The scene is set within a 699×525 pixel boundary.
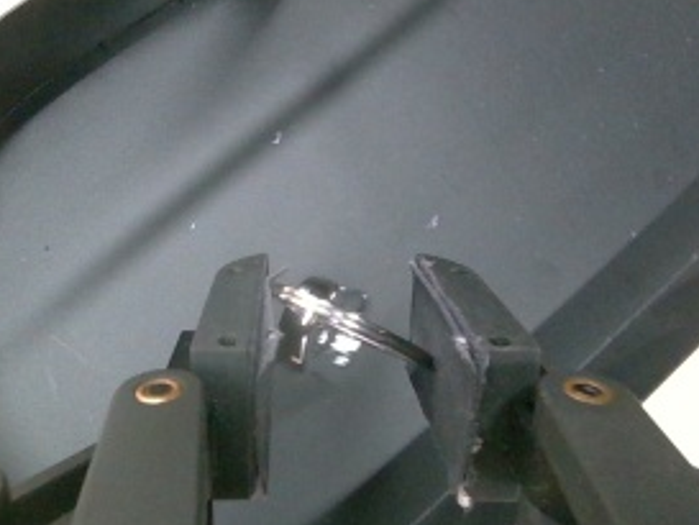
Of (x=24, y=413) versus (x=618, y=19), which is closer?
(x=24, y=413)

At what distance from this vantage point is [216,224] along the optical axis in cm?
14.5

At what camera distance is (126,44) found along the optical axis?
0.481 ft

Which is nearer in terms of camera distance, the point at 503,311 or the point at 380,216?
the point at 503,311

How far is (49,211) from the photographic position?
136 mm

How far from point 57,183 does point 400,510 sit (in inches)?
4.81

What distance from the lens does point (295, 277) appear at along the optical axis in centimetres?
14.7

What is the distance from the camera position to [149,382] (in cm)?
7.0

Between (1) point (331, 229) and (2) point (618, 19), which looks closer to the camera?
(1) point (331, 229)

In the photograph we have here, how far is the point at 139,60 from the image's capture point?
0.15 meters

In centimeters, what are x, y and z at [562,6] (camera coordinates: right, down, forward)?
(6.4, -7.8, 17.7)

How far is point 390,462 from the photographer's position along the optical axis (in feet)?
0.47

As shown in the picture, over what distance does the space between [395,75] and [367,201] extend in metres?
0.04

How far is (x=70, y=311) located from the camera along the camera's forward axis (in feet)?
0.44

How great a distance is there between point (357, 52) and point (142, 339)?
10.0 cm

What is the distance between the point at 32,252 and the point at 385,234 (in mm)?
93

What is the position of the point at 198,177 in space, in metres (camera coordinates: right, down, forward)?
(-0.041, -0.023, 0.146)

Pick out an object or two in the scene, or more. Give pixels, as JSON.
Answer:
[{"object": "small silver ring", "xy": [336, 318]}]
